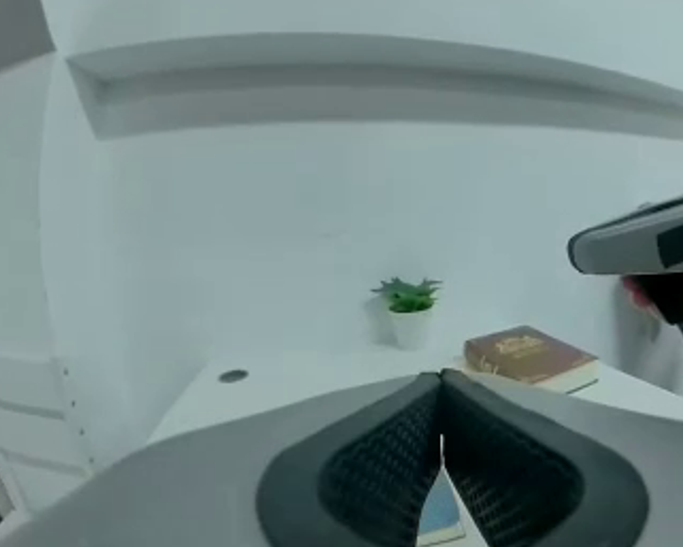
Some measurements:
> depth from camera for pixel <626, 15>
~556 millimetres.
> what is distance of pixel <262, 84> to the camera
~725 millimetres.
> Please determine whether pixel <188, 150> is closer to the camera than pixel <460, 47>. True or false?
False.
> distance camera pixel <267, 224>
~779 millimetres.
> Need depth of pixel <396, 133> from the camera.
~757 millimetres.
